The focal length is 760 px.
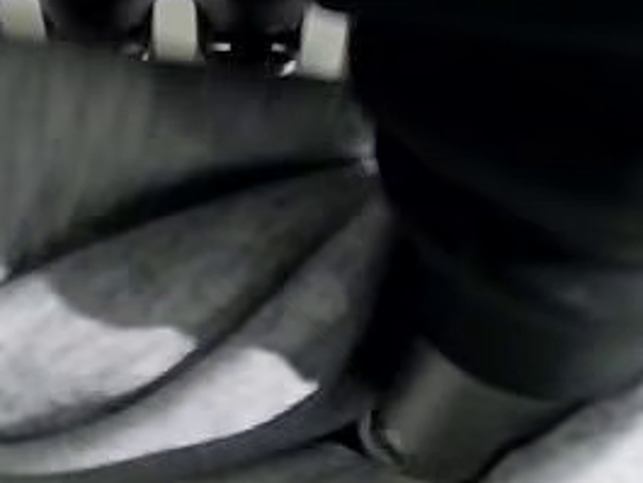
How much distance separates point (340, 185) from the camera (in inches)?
3.51

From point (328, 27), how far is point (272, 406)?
3.27 inches

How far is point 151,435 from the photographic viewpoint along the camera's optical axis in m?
0.08

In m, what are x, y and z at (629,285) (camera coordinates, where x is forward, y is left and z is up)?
(0.073, -0.027, -0.004)

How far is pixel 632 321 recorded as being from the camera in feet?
0.25

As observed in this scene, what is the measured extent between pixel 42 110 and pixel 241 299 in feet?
0.10

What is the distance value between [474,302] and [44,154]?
0.05 m

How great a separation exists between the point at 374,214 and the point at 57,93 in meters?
0.04

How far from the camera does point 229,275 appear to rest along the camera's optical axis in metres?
0.08

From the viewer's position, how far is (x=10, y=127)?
0.09m

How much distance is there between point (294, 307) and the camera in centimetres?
8.2

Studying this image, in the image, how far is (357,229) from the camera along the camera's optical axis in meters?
0.09

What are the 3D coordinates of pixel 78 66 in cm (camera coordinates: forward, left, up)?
(8.9, 2.8, 2.0)

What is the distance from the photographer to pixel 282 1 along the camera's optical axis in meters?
0.10

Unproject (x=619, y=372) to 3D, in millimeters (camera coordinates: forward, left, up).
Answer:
(82, -30, -14)

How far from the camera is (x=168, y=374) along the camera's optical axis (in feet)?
0.26
